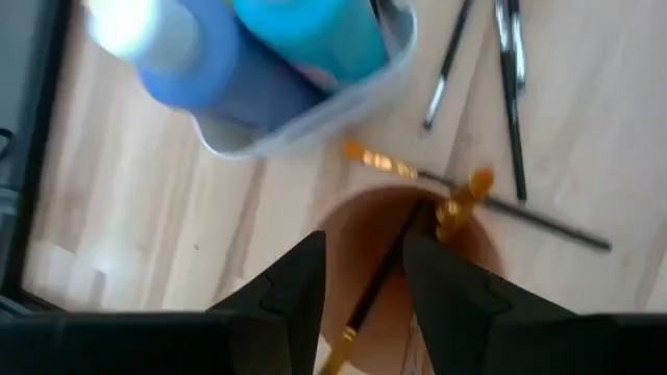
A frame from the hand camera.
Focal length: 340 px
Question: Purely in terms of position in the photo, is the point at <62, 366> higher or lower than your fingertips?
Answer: Lower

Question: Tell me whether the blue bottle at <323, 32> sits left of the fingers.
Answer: Yes

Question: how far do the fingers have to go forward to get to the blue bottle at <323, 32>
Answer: ~0.042 m

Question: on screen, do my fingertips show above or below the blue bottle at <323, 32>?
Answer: Below

